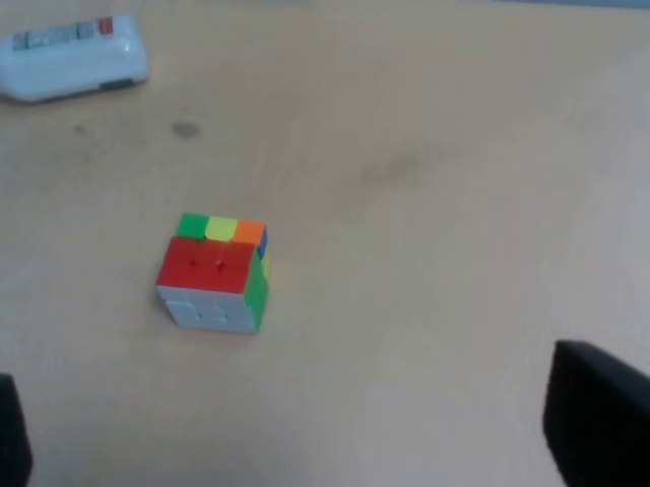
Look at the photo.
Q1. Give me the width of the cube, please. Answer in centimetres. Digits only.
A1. 7.0

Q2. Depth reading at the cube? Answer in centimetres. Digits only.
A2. 37.2

